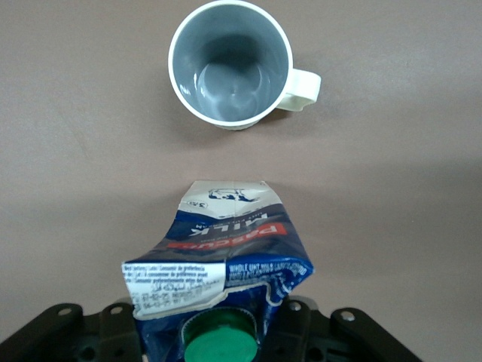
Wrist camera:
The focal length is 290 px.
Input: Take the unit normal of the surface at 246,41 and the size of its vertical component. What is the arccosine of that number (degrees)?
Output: 85°
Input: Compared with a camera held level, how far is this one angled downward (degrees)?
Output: 84°
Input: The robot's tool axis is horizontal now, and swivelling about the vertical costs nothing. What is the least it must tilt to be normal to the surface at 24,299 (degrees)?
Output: 90°
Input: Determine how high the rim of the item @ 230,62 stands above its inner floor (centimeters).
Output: 9.0 centimetres
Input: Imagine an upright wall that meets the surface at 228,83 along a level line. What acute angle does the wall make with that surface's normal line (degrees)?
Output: 6°
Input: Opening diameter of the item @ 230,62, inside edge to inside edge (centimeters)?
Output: 7.6 centimetres
